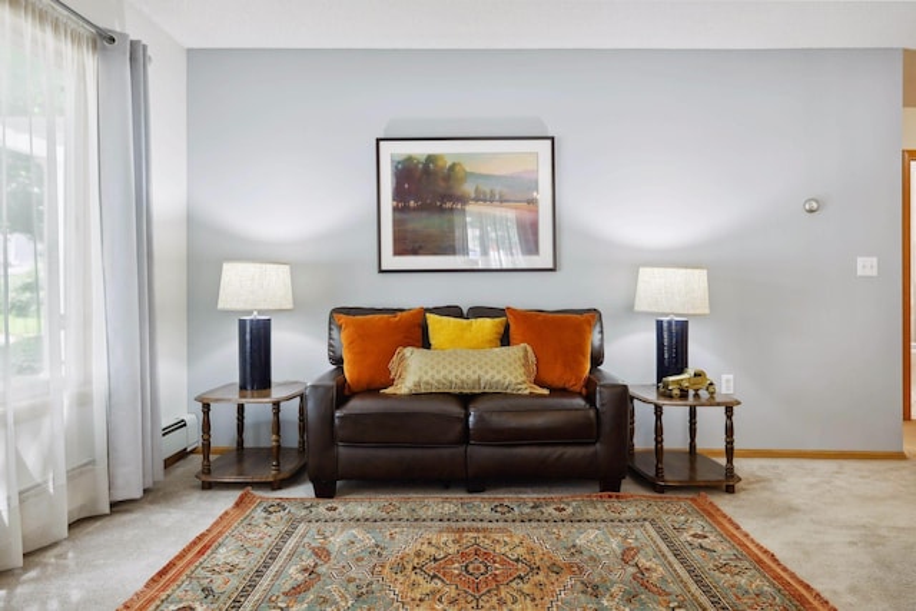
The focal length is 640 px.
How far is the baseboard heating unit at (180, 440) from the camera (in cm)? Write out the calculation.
Edges: (195, 414), (166, 468)
Actual size: about 35.4 cm
Size in the image = sqrt((195 - 166)^2 + (468 - 414)^2) = 61 px
Depth = focal length * actual size / size in the image = 640 * 35.4 / 61 = 371.4 cm
